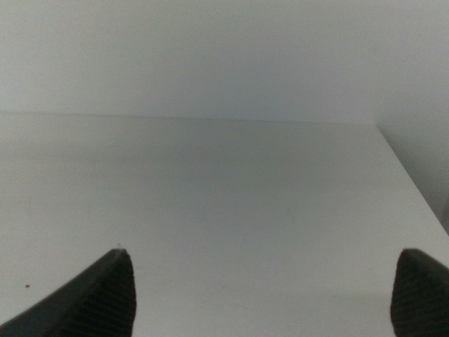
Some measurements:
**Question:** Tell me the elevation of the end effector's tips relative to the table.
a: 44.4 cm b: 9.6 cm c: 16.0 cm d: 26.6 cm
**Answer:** c

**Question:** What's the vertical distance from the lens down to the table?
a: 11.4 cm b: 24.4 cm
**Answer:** b

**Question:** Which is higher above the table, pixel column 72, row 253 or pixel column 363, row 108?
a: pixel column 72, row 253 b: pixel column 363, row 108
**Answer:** b

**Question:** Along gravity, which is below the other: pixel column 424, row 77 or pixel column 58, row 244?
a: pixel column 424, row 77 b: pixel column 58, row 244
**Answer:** b

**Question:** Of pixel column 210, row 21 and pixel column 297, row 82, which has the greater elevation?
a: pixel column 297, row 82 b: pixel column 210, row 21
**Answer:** b

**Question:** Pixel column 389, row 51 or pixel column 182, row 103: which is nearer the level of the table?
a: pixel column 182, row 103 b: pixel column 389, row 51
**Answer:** a

